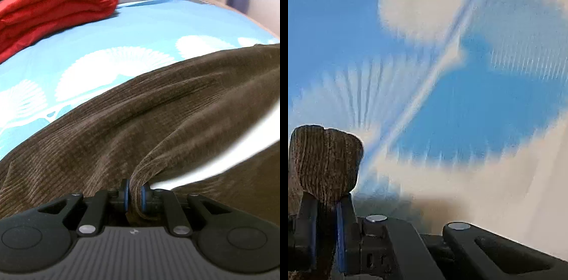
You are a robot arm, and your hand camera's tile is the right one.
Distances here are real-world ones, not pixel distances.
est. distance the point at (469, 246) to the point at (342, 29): 19.9 inches
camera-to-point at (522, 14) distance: 16.6 inches
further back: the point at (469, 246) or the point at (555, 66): the point at (555, 66)
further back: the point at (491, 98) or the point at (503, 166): the point at (491, 98)
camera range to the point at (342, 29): 21.1 inches
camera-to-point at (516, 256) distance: 3.3 inches
